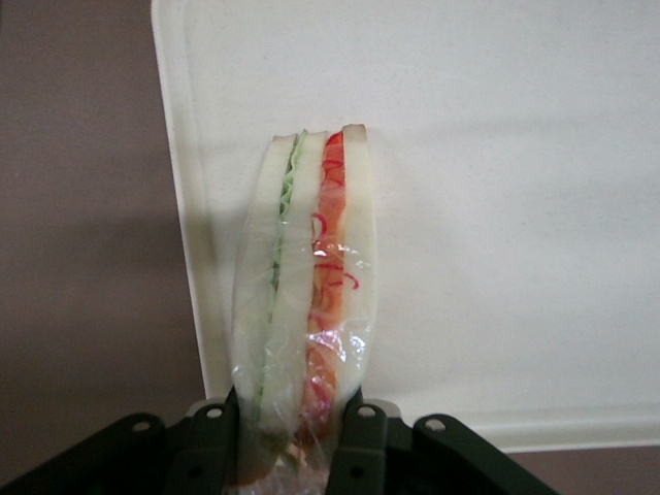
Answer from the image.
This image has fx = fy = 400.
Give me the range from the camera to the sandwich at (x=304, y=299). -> The camera is 4.9 inches from the sandwich at (x=304, y=299).
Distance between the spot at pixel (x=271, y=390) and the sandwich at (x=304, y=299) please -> That's roughly 1.1 inches.
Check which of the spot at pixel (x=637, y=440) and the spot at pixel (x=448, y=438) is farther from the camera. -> The spot at pixel (x=637, y=440) is further.
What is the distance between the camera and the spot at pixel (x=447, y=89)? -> I'd say 7.7 inches.
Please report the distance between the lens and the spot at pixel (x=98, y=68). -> Around 7.7 inches.
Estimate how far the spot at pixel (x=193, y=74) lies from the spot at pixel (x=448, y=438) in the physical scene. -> Just about 7.5 inches.
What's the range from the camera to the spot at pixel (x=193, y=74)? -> About 7.7 inches.
